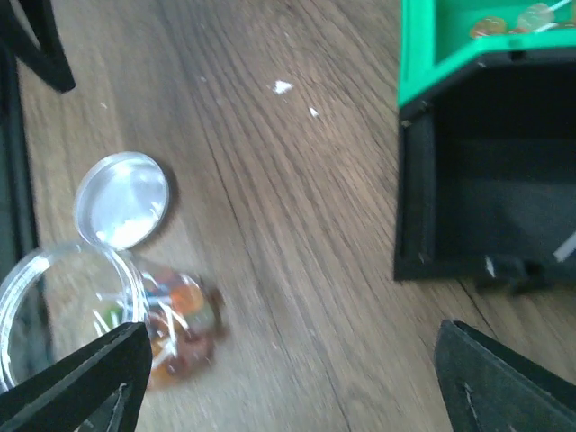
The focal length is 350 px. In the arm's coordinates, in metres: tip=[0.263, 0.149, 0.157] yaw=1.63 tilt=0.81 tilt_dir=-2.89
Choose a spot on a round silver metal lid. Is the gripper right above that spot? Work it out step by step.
Round silver metal lid: at (122, 197)
Going straight down, the gripper lands at: (334, 343)
Error right in the image ~ -0.180 m
Error up in the image ~ 0.120 m
Image right, in the arm's axes = (cos(yaw), sin(yaw)) = (cos(1.63), sin(1.63)) = (-0.059, 0.998)
Image up, in the arm's axes = (-sin(yaw), cos(yaw)) = (-0.998, -0.059)
Move = error right * image right + error up * image up = -0.180 * (-0.059, 0.998) + 0.120 * (-0.998, -0.059) = (-0.109, -0.187) m
Goal = tip + move = (0.263, 0.149) + (-0.109, -0.187) = (0.154, -0.038) m
Length of the move = sqrt((-0.109)**2 + (-0.187)**2) = 0.216 m
Lined up (within 0.02 m)? 0.216 >= 0.02, so no
